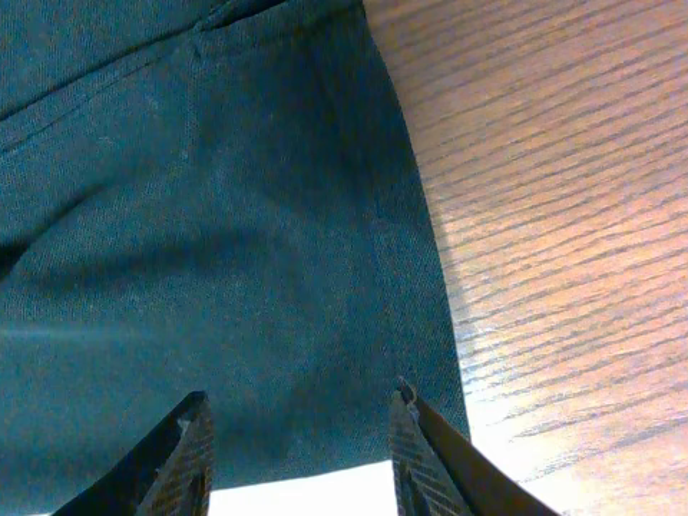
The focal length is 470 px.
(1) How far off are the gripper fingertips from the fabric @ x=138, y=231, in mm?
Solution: 91 millimeters
